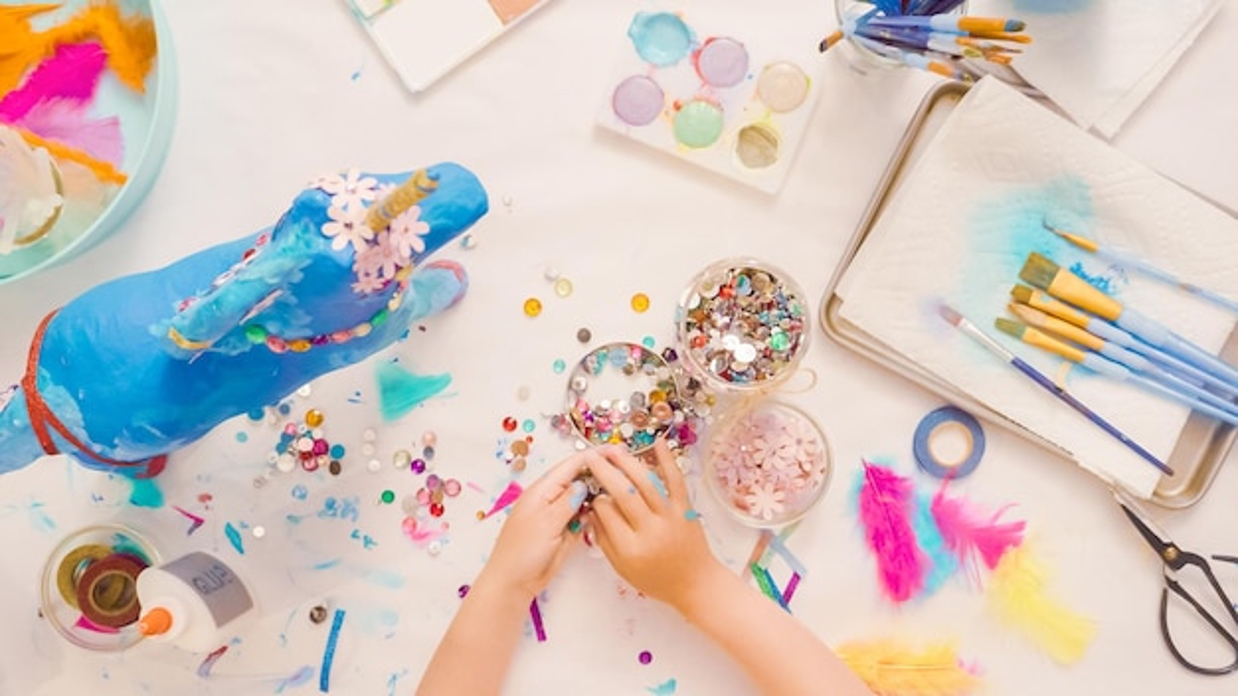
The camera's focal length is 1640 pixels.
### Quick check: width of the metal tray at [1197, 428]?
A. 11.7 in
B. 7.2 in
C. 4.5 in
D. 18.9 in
B. 7.2 in

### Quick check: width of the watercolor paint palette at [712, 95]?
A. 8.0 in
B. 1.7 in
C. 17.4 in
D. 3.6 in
D. 3.6 in

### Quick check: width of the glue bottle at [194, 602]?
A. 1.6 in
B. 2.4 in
B. 2.4 in

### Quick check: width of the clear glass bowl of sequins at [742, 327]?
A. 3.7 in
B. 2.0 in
A. 3.7 in

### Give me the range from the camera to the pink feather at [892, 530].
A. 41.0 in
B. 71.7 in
A. 41.0 in

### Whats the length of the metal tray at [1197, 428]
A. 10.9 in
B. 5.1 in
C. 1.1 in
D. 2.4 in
A. 10.9 in

